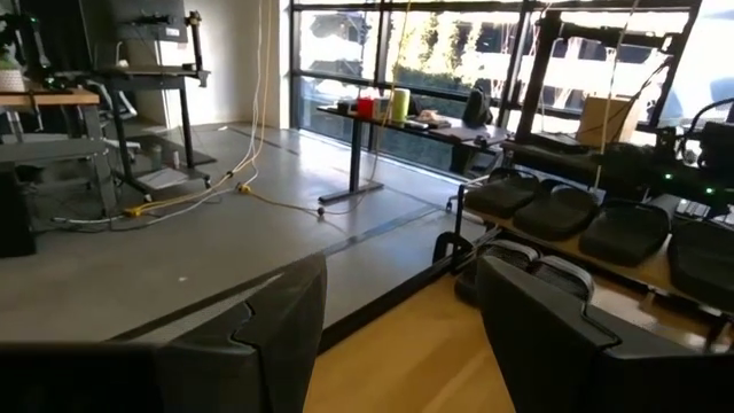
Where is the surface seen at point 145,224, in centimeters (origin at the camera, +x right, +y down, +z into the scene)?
(-156.7, 9.6, 256.4)

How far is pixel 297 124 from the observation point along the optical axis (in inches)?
219.25

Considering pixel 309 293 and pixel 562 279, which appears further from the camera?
pixel 562 279

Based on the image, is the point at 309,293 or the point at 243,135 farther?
the point at 243,135

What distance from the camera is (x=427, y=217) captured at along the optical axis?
3103 mm

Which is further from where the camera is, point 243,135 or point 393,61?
point 243,135

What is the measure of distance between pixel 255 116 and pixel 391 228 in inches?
137.59

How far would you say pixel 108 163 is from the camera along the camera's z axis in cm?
258.0

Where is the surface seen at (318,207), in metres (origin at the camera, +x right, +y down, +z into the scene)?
(-0.434, -0.029, 3.099)

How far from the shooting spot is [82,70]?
2.58 meters

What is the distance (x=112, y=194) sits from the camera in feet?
8.65

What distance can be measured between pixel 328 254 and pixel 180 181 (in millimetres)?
1457

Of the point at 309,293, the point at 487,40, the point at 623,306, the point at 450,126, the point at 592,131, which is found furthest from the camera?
the point at 487,40

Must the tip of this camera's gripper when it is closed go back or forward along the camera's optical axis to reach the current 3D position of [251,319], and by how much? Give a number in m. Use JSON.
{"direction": "back", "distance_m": 0.042}

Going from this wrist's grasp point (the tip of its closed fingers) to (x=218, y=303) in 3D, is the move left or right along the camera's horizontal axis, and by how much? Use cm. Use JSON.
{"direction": "left", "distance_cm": 77.7}

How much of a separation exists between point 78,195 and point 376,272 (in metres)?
2.17

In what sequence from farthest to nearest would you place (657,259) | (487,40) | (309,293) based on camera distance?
(487,40) > (657,259) > (309,293)

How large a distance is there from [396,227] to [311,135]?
2908 mm

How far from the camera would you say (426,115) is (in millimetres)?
2761

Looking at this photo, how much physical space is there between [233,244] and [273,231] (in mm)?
311

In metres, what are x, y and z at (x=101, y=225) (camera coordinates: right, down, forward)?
(-1.826, 0.101, 2.497)

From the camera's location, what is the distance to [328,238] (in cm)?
262.3

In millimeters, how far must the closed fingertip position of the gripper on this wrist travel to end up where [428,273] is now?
599

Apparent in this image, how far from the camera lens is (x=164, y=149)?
3.36 m

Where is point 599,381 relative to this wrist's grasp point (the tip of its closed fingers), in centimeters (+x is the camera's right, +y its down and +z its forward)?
(2.6, 0.8, -5.1)

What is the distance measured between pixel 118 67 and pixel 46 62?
406 millimetres

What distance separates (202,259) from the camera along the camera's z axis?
222.2 cm
